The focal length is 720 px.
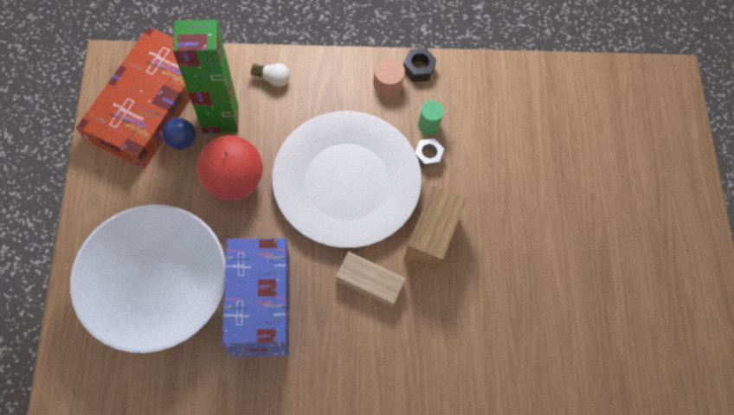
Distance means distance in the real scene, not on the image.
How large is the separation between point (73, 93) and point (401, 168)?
1.013 m

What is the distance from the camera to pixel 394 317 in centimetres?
83.6

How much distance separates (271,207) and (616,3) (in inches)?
49.16

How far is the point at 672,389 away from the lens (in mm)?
821

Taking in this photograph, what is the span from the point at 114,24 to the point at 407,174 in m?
1.078

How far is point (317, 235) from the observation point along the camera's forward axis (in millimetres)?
851

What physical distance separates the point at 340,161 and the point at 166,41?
0.272 m

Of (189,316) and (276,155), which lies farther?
(276,155)

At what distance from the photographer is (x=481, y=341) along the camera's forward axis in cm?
83.0

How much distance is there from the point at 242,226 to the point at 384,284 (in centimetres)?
18.8

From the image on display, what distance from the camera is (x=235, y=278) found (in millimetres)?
763

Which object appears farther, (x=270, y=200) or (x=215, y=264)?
(x=270, y=200)

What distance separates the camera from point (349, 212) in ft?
2.876

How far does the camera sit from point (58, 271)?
32.95 inches

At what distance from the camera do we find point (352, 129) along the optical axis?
91.0 centimetres

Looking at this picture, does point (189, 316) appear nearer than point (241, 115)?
Yes

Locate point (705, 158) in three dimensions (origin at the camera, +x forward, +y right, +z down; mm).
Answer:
(931, 441, -64)

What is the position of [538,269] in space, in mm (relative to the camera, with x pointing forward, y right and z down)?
(866, 208, 75)

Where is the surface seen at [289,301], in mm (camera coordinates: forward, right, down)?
(830, -90, 109)

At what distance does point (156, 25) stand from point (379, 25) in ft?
1.717

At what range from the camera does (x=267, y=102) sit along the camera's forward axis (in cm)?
93.1
